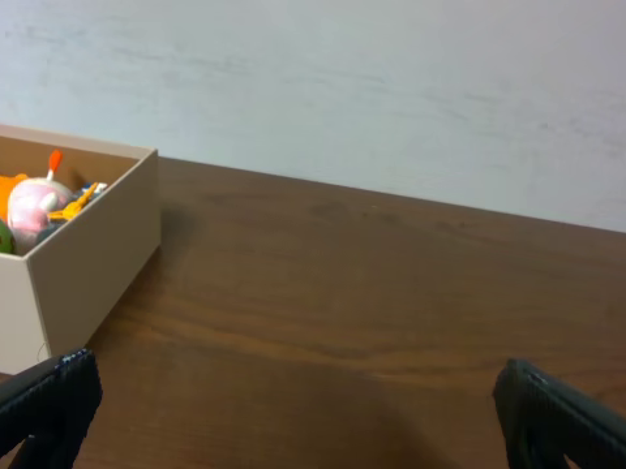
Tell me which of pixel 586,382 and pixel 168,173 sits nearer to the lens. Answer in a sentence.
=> Of pixel 586,382 and pixel 168,173, the one in front from the camera's view is pixel 586,382.
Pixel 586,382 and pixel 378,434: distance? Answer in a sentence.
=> Pixel 586,382 and pixel 378,434 are 191 mm apart.
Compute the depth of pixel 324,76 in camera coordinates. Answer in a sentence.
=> Pixel 324,76 lies at roughly 548 mm from the camera.
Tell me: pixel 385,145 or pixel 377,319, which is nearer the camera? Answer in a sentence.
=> Of pixel 377,319 and pixel 385,145, the one nearer the lens is pixel 377,319.
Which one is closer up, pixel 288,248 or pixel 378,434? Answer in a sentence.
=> From the camera's viewpoint, the closer of pixel 288,248 and pixel 378,434 is pixel 378,434.
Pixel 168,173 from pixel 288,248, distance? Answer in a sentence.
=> Measured point to point, pixel 168,173 and pixel 288,248 are 236 mm apart.
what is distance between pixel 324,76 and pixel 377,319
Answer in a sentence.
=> Pixel 324,76 and pixel 377,319 sit about 330 mm from each other.
